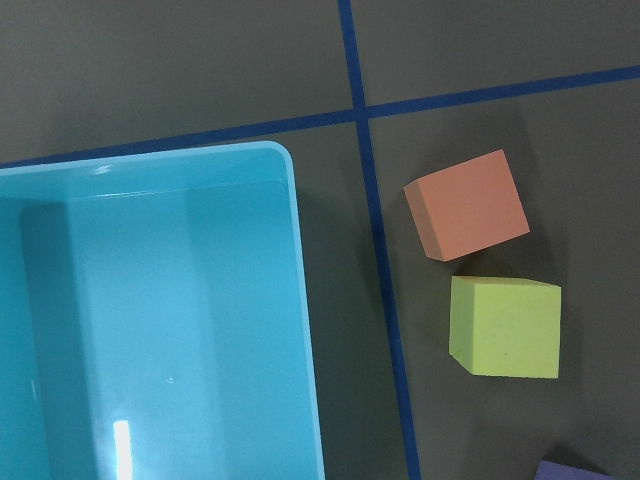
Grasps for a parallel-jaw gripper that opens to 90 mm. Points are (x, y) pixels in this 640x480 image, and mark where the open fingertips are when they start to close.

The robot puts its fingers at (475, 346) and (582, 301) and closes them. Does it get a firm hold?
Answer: No

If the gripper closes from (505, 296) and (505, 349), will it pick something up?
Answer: No

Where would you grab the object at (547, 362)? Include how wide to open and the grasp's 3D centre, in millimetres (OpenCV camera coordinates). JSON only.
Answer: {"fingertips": [[497, 380], [499, 262]], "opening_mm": 90, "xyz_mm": [135, 60, 350]}

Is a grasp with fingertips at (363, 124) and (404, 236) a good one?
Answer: No

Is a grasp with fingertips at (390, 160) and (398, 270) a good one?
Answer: No

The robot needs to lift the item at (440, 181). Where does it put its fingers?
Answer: [[432, 154], [482, 262]]

